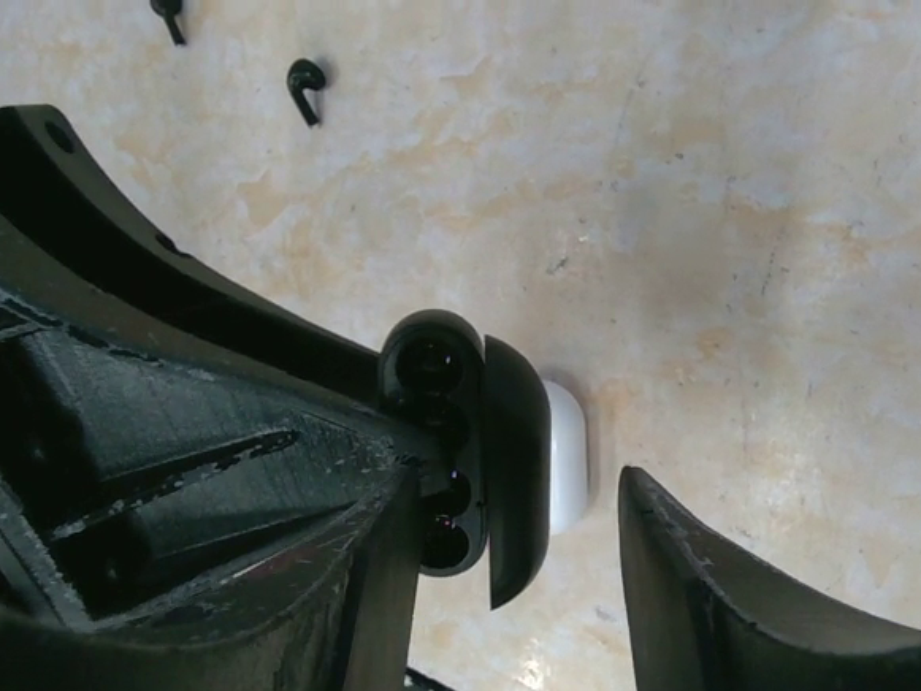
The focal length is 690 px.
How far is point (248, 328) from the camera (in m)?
0.166
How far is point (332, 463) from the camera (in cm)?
14.9
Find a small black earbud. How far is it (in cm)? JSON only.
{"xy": [306, 81], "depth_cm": 33.4}
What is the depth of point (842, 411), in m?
0.246
